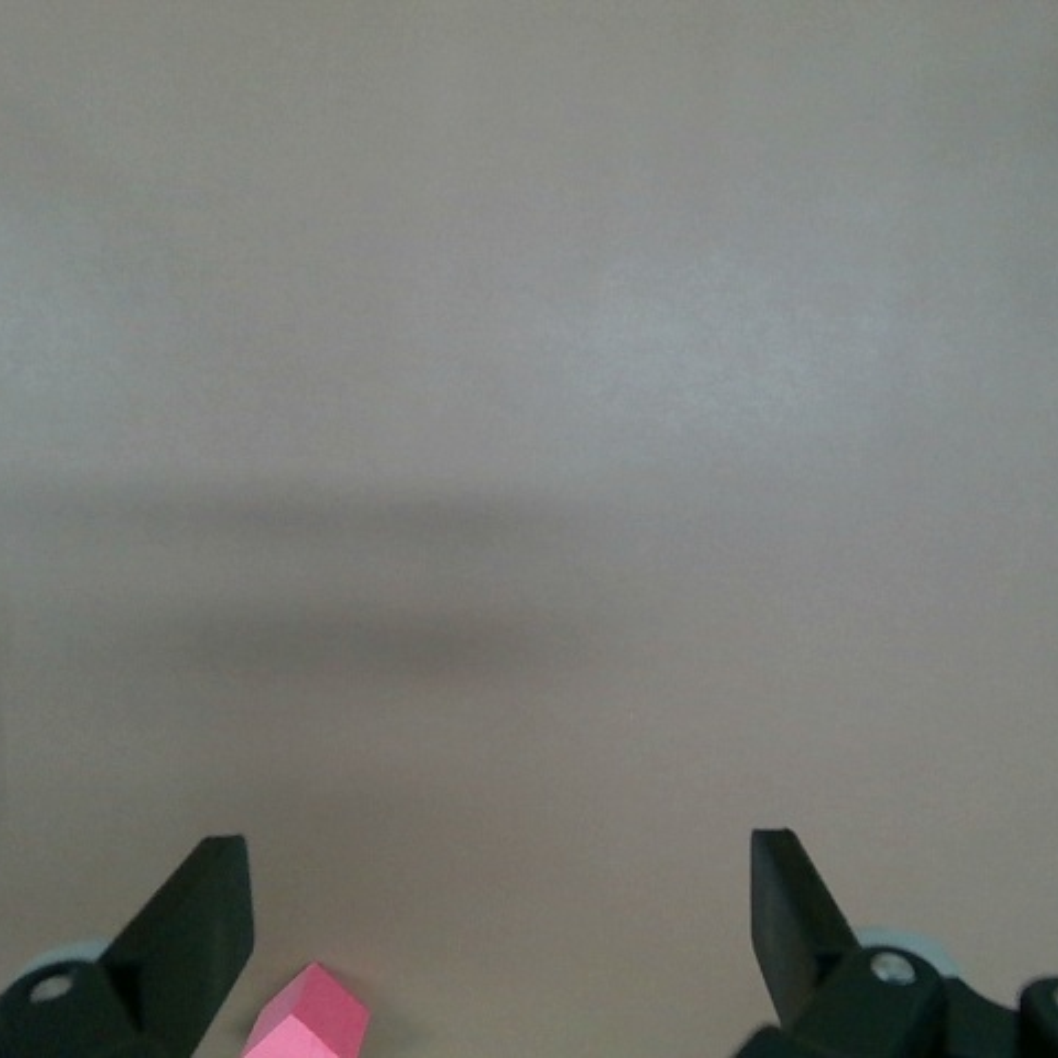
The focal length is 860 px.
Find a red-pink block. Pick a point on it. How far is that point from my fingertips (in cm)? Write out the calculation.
Where the fingertips would meet: at (502, 843), depth ≈ 16.4 cm
Red-pink block: at (316, 1019), depth ≈ 60.6 cm
Forward = object depth − fingertip depth = 60.6 − 16.4 = 44.2 cm
Right of the fingertips ≈ -16.3 cm
Down from the fingertips ≈ 28.9 cm
Distance = √(forward² + right² + down²) = √(44.2² + (-16.3)² + 28.9²) = 55.3 cm
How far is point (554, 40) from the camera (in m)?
0.555
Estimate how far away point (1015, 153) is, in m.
0.561
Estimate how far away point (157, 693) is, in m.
0.619
